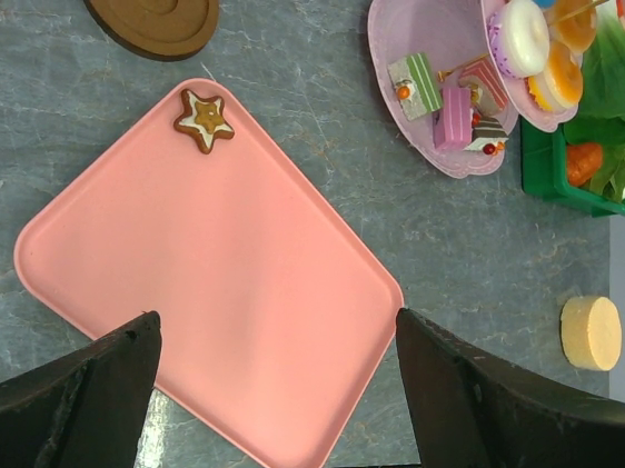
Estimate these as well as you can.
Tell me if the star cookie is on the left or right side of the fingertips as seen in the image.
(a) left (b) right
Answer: a
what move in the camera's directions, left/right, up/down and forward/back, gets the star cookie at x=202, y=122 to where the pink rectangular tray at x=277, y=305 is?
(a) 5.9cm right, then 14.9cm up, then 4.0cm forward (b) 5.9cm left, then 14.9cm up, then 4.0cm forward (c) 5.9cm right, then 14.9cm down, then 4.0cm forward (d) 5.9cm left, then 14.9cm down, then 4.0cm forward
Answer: c
